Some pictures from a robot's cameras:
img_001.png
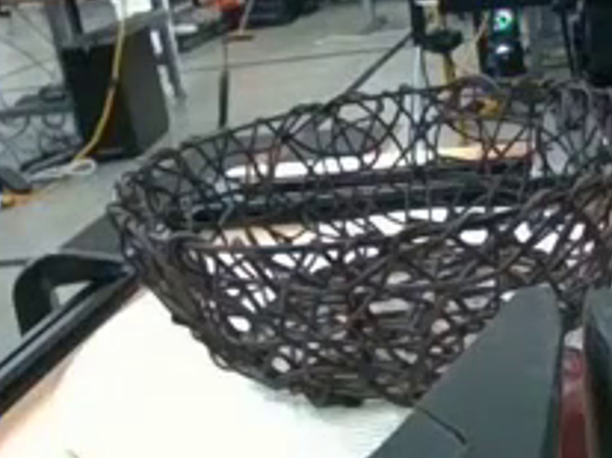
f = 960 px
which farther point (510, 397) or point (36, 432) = Point (36, 432)
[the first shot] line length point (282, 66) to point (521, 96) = 351.9 centimeters
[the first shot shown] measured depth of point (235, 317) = 41.2 centimeters
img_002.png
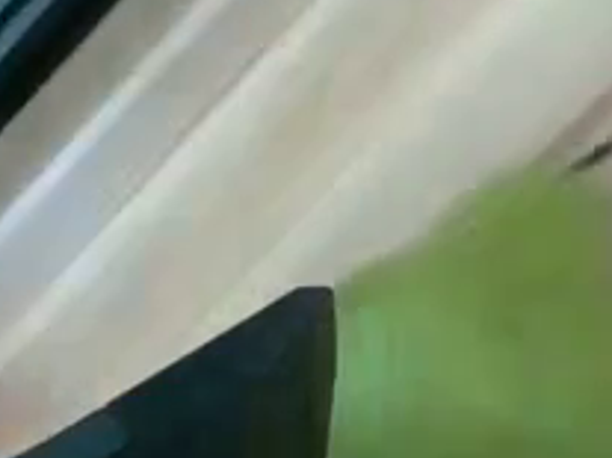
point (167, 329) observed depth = 27.4 centimeters
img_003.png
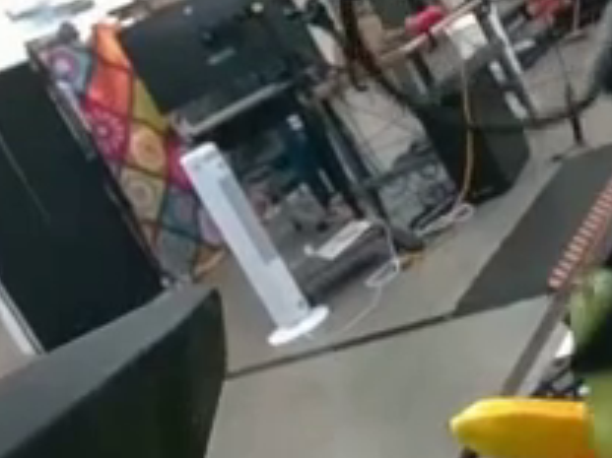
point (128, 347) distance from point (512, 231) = 374.8 centimeters
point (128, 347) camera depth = 9.2 centimeters
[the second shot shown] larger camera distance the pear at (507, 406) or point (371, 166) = Point (371, 166)
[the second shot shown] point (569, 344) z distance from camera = 18.3 centimeters
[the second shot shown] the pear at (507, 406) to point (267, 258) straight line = 10.4 centimeters
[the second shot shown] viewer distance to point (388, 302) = 18.1 centimeters
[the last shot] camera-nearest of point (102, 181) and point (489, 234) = Point (489, 234)
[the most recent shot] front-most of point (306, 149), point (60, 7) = Point (306, 149)
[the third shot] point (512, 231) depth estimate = 374.5 centimeters
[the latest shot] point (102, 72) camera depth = 529.7 centimeters
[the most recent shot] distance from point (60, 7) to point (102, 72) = 39.8 centimeters
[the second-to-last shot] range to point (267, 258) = 26.3 centimeters
